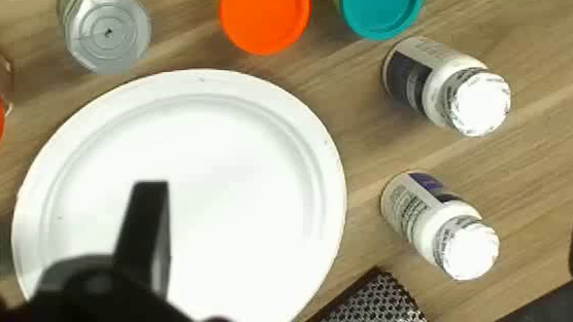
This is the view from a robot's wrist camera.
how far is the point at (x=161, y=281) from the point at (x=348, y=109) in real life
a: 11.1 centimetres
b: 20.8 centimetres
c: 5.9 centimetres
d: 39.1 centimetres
d
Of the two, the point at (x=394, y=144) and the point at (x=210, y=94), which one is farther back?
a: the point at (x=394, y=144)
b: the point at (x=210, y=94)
a
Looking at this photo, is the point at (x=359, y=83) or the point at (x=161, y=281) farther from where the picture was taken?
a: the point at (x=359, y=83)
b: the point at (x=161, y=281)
a
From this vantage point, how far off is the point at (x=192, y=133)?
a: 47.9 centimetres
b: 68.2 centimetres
a
